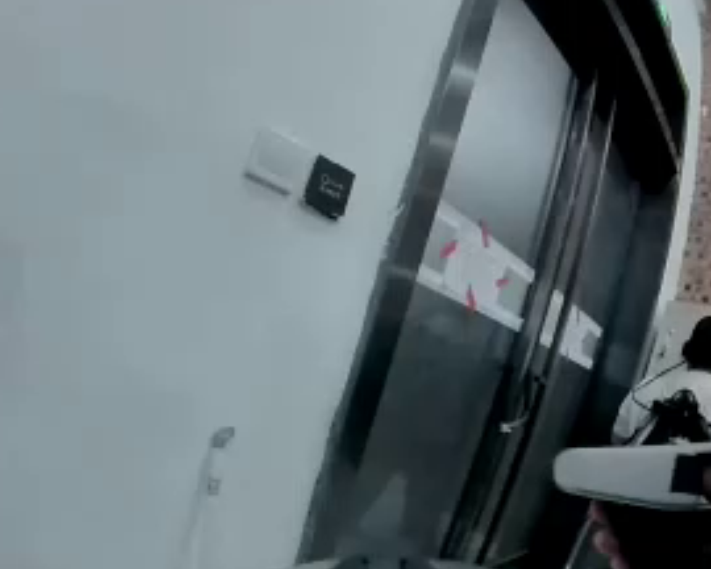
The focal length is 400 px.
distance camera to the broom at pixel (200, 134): No broom in this image.
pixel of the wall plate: (298, 177)
